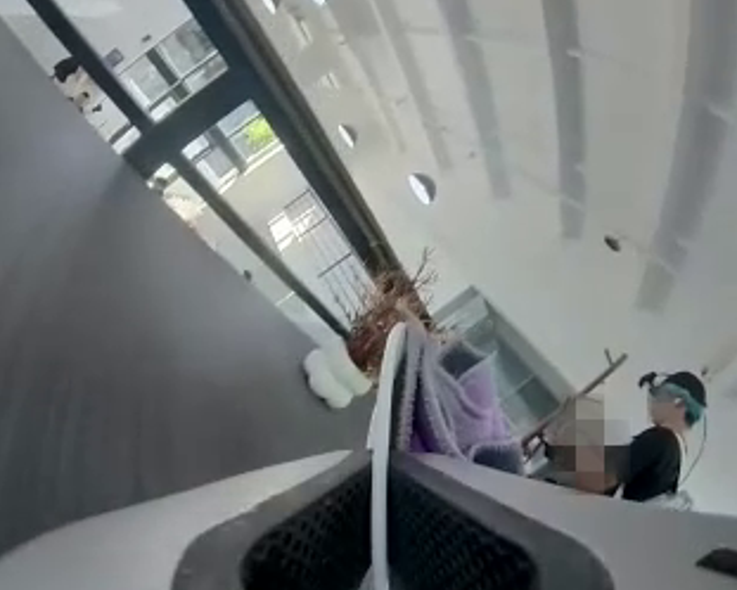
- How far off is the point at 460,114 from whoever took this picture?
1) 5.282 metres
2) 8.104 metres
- 1) 5.282 metres
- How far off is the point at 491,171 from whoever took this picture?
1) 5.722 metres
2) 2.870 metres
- 1) 5.722 metres
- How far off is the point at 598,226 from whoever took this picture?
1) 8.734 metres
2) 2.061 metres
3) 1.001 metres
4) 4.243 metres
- 4) 4.243 metres
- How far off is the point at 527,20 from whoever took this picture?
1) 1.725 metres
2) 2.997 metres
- 2) 2.997 metres
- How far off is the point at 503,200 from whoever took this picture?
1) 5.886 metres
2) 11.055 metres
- 1) 5.886 metres
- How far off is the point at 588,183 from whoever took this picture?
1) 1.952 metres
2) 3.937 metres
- 2) 3.937 metres
